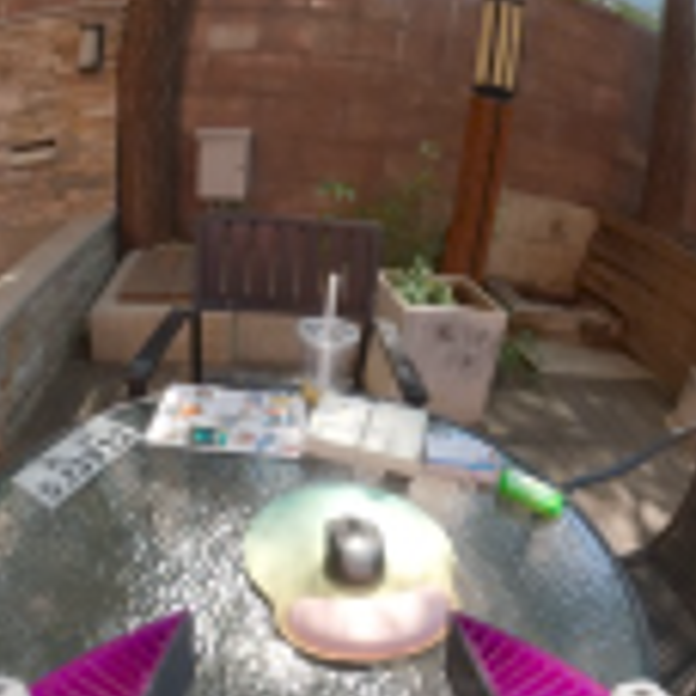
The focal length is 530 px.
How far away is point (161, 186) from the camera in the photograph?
10.191 feet

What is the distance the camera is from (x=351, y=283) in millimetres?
1400

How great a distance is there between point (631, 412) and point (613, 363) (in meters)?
0.629

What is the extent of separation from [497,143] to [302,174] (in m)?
1.545

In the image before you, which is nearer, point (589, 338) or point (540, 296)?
point (589, 338)

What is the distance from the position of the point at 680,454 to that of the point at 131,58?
11.833 feet

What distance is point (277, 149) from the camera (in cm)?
332.1

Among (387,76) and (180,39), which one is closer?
(180,39)

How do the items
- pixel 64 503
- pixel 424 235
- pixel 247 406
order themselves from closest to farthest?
pixel 64 503
pixel 247 406
pixel 424 235

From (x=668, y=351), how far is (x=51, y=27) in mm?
4259

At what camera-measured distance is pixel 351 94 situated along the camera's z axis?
3.234m

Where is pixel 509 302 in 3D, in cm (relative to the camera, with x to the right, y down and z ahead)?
(104.2, -31.6, 334.6)

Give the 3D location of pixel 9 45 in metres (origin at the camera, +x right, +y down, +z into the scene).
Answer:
(-2.055, -2.033, 2.423)

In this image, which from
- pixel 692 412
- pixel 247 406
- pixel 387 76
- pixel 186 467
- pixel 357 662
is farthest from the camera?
pixel 387 76

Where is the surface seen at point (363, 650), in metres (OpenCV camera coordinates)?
(0.016, 0.260, 0.411)

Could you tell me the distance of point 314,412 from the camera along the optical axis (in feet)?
2.386

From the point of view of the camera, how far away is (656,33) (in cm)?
313.0

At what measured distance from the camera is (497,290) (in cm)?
357.3

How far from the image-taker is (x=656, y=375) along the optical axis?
2.961 m

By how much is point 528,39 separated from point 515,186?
1138 mm

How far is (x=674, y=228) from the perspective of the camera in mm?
3069

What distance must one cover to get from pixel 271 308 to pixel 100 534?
3.151ft

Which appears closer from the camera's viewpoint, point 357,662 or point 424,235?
point 357,662
